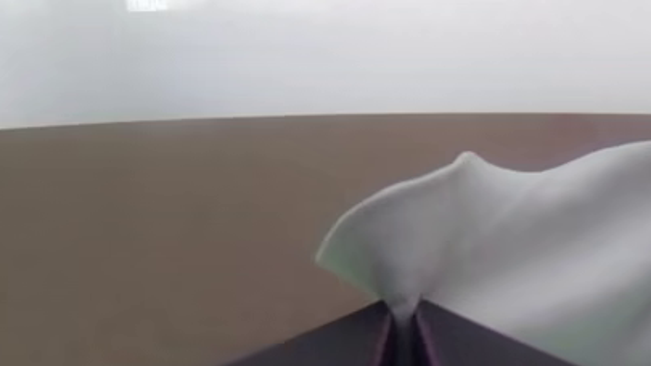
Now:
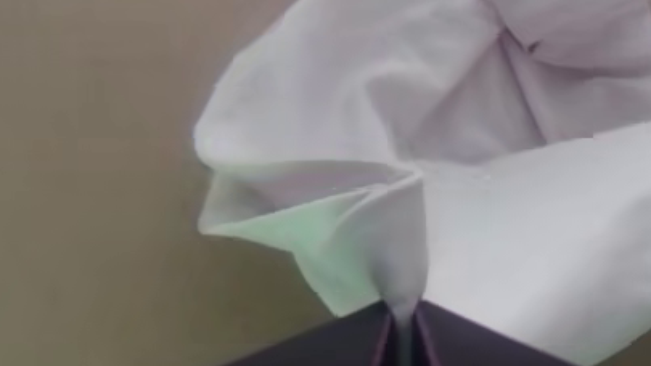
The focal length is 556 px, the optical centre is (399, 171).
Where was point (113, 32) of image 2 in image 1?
[238, 306]
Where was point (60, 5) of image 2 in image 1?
[164, 254]
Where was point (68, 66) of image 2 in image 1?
[180, 346]
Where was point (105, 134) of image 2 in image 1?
out of view
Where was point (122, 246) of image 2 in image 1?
out of view
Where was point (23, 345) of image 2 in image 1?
out of view
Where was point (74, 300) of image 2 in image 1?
out of view
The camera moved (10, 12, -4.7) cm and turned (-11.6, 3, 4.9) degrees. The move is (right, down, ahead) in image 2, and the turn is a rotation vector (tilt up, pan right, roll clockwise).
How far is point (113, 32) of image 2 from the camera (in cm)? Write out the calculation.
Same point in image 1: (238, 306)
Lens distortion: too large to triangulate
Depth by eye ~ 34.3 cm
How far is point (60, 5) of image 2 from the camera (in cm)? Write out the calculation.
Same point in image 1: (164, 254)
Lens distortion: too large to triangulate
Depth by eye ~ 33.4 cm
